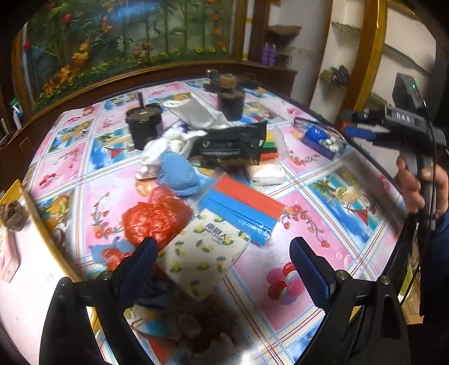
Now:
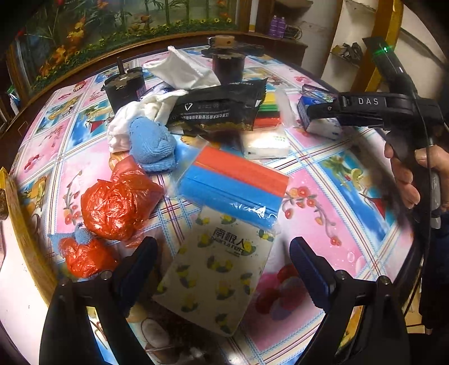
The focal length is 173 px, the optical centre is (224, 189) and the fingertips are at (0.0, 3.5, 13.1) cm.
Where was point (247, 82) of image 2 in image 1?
[252, 125]
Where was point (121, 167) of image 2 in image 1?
[158, 192]
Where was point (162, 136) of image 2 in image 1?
[191, 168]
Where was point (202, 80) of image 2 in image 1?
[215, 121]
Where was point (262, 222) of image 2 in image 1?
[260, 236]
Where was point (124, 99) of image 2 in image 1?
[144, 132]
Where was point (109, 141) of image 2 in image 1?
[138, 169]
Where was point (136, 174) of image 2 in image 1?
[173, 198]
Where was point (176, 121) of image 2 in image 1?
[195, 156]
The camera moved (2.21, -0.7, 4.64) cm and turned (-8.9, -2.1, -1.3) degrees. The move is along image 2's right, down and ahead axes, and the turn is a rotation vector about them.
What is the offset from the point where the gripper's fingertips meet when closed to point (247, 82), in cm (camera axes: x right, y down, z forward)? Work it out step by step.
In image 1: (252, 125)
Lens distortion: too large to triangulate
Depth: about 14.6 cm
Right of the camera: about 2.3 cm
Down from the camera: about -10.5 cm
Offset = (right, down, depth) - fingertips = (2.3, -10.5, 14.6) - (0.0, 3.5, 13.1) = (2.3, -14.0, 1.5) cm
Between the fingers? no
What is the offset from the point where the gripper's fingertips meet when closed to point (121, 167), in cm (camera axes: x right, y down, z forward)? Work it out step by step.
In image 1: (158, 192)
Lens distortion: too large to triangulate
Depth: about 12.0 cm
Right of the camera: about -8.3 cm
Down from the camera: about -1.8 cm
Offset = (right, down, depth) - fingertips = (-8.3, -1.8, 12.0) - (0.0, 3.5, 13.1) = (-8.3, -5.3, -1.1) cm
Between the fingers? no
